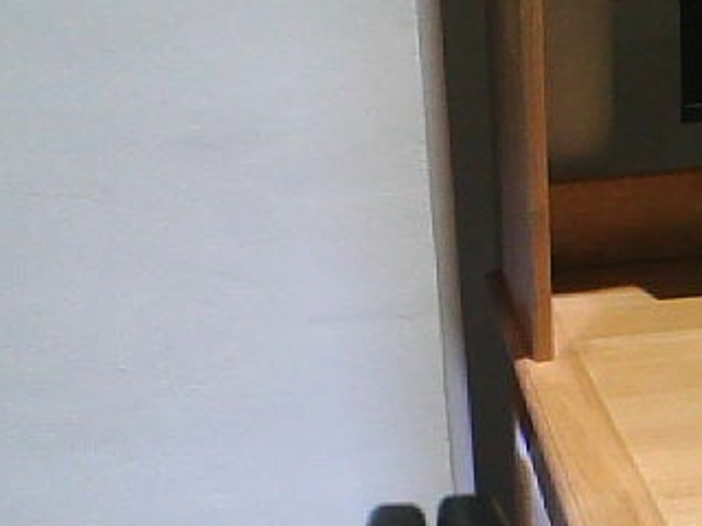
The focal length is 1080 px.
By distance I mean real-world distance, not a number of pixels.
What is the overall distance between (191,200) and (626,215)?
0.426m

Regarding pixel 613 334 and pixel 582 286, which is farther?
pixel 582 286

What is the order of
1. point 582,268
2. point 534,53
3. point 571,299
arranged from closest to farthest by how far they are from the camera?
point 534,53, point 571,299, point 582,268

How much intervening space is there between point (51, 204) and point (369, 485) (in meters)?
0.305

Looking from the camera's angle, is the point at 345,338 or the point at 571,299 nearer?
the point at 345,338

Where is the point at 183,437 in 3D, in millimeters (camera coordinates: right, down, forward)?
(-123, 129, 811)

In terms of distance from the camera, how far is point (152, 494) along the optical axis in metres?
0.824

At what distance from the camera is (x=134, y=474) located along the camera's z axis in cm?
82.0

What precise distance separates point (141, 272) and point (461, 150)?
31.5 centimetres

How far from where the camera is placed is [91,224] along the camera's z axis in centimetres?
76.3

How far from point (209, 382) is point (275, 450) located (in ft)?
0.236

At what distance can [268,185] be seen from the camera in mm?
754

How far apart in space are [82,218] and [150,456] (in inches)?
7.31

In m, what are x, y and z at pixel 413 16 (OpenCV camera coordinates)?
(0.041, -0.161, 0.717)

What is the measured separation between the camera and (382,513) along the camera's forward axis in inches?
4.48

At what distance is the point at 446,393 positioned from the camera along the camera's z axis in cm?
79.7

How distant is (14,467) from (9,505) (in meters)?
0.031

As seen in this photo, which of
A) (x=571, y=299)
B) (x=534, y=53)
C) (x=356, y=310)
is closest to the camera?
(x=534, y=53)

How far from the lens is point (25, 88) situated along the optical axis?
73.6cm

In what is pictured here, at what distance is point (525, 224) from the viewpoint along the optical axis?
2.536 feet

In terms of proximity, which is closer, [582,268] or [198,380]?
[198,380]

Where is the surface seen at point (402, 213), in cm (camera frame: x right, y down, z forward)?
(3.6, -3.4, 75.6)

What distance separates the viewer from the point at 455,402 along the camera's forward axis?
2.649 feet
